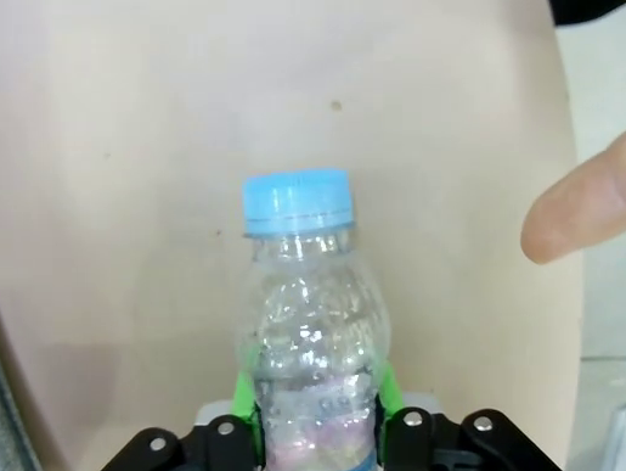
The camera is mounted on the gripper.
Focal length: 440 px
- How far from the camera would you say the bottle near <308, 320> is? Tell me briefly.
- Roughly 4.2 in.
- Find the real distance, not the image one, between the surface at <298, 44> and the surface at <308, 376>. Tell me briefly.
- Roughly 4.4 in.
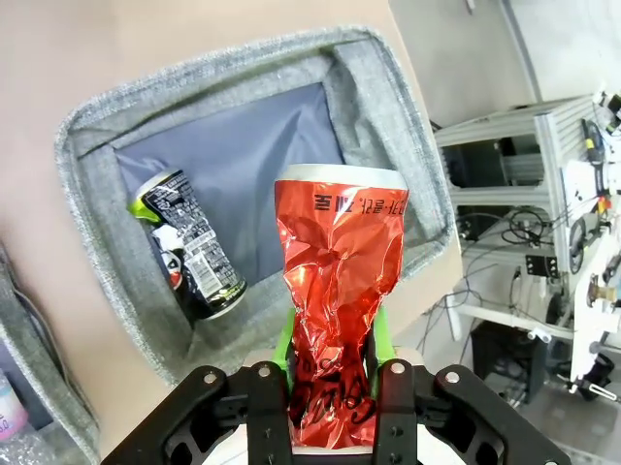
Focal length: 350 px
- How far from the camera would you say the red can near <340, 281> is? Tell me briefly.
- Roughly 5.1 in.
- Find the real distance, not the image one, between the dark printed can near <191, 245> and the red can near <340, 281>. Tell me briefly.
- Roughly 6.1 in.
